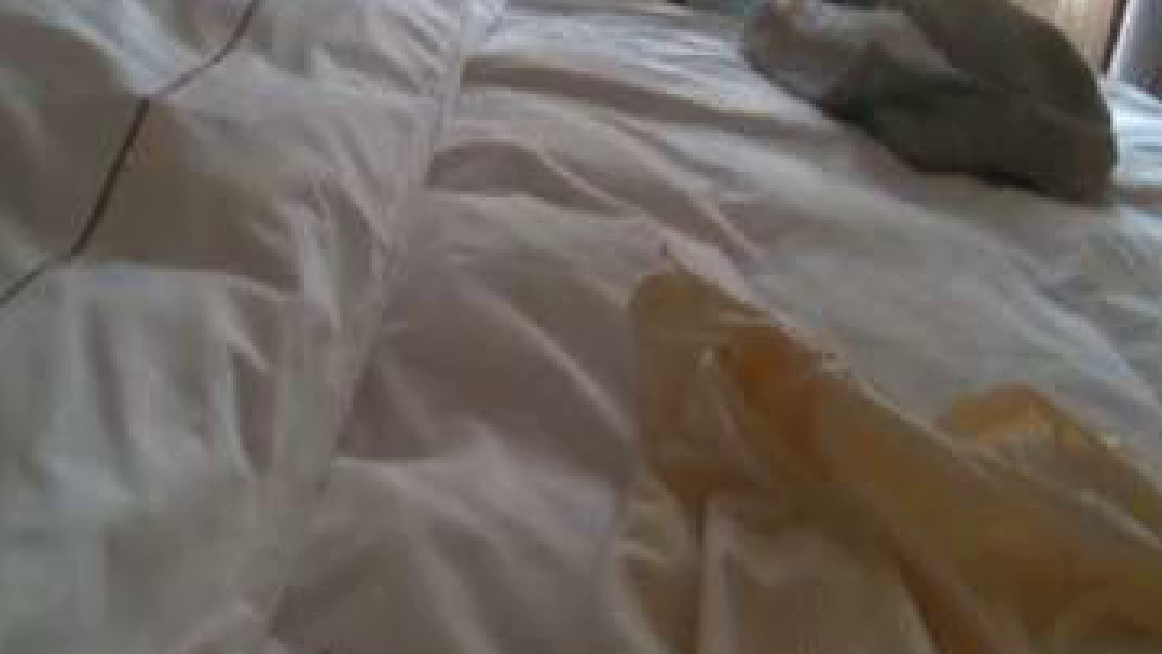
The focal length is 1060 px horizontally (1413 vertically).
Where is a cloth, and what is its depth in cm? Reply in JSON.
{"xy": [959, 82], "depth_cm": 115.9}
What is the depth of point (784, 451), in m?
0.515
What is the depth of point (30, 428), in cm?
41.5
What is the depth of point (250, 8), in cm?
91.0
